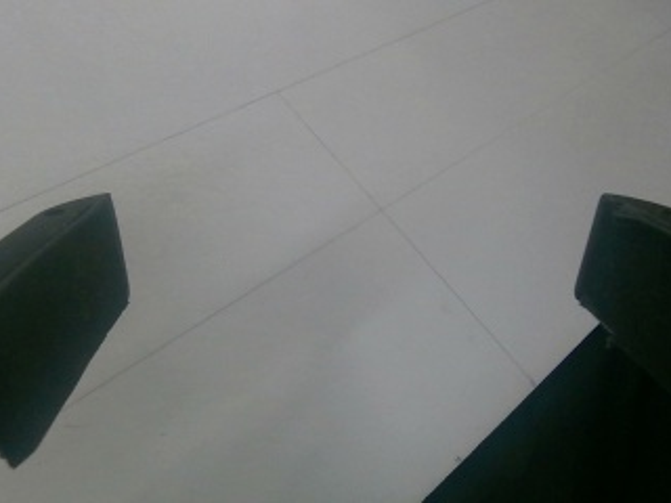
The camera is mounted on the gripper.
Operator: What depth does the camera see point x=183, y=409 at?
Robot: It's roughly 17.3cm from the lens.
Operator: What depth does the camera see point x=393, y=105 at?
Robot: It's roughly 26.7cm from the lens.
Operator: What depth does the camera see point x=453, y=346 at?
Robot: It's roughly 20.6cm from the lens.
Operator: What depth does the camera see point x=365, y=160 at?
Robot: It's roughly 24.5cm from the lens.
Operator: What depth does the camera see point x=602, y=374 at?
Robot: It's roughly 21.3cm from the lens.
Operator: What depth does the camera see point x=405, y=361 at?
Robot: It's roughly 19.8cm from the lens.
